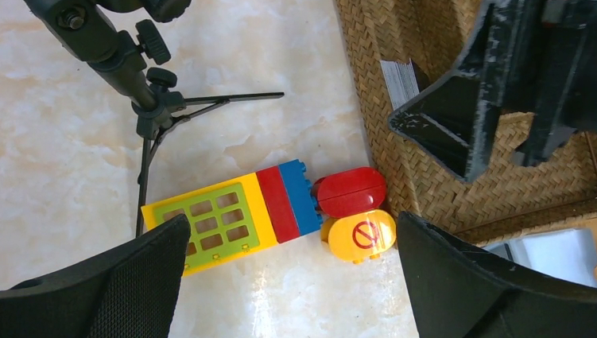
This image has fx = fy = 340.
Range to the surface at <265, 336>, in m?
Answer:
0.305
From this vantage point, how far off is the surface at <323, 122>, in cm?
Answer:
33.4
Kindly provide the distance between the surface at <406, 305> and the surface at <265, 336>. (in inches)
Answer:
5.4
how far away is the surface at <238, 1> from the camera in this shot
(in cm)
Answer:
33.2
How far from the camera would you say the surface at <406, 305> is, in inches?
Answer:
13.0
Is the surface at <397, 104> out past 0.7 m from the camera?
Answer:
No
